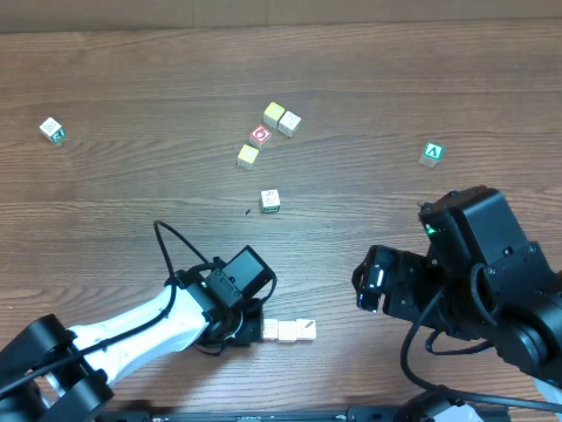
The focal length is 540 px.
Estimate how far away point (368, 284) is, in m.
0.536
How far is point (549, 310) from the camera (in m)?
0.353
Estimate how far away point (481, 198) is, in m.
0.407
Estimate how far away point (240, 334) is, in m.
0.772
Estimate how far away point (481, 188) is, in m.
0.434
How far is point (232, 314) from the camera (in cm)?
72.5
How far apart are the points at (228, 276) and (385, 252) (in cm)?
21.2
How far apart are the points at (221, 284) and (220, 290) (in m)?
0.008
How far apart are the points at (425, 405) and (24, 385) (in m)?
0.506
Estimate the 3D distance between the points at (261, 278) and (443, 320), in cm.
25.6
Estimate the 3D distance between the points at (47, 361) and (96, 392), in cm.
7.3
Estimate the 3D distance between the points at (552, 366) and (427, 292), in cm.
14.7
